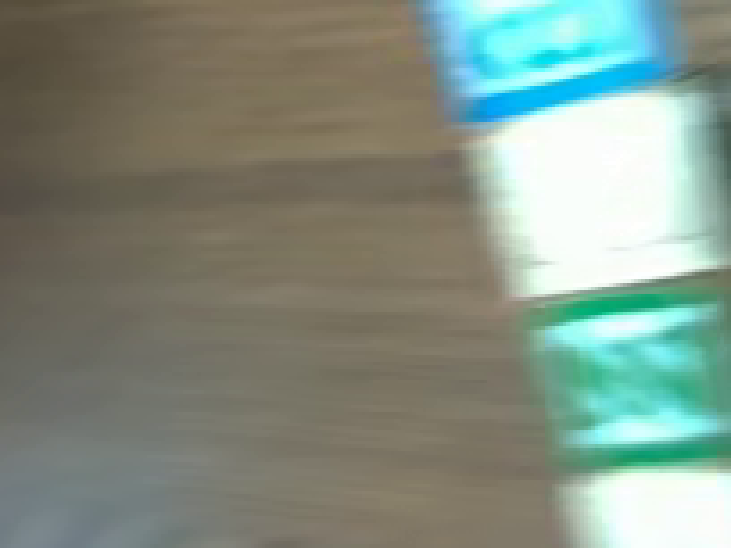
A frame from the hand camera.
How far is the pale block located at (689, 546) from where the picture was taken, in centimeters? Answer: 18.6
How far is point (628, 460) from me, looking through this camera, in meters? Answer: 0.188
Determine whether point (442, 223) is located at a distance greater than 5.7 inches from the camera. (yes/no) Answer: Yes.
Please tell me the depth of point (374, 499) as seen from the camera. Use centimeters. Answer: 26.3
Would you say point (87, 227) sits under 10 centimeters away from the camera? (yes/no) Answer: No.
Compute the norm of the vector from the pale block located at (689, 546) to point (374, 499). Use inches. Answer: 3.6
